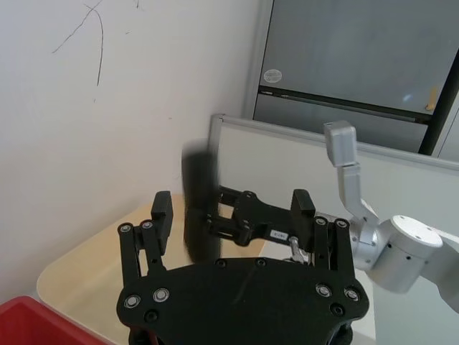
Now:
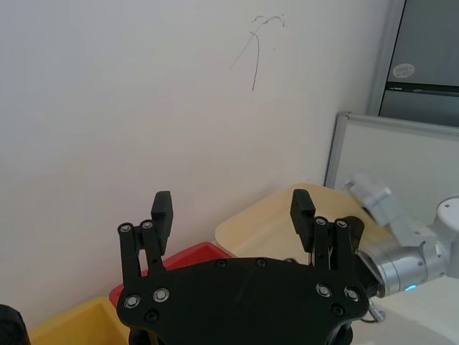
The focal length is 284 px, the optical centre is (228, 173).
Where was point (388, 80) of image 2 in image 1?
[260, 84]
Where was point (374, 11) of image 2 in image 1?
[244, 12]
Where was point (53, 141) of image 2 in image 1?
out of view
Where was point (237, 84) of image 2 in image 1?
[71, 74]
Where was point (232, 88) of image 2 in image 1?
[63, 79]
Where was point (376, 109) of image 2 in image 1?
[250, 112]
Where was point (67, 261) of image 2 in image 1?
out of view
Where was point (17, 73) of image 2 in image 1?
out of view
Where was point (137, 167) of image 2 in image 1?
out of view
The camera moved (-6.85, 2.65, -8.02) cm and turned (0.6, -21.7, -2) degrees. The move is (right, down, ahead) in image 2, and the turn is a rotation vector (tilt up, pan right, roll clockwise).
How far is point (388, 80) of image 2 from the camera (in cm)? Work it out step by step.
Match in image 1: (260, 84)
Lens distortion: small
Without the rotation = (260, 84) rotated by (-0.6, 21.7, 2) degrees = (383, 79)
Disparity in x = 383 − 388 = -5 px, too small to triangulate
Depth ≈ 100.6 cm
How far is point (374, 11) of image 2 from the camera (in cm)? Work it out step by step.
Match in image 1: (244, 12)
Lens distortion: small
Without the rotation = (244, 12) rotated by (-0.6, 21.7, 2) degrees = (366, 2)
Disparity in y = 2 − 11 = -9 px, too small to triangulate
Depth ≈ 81.3 cm
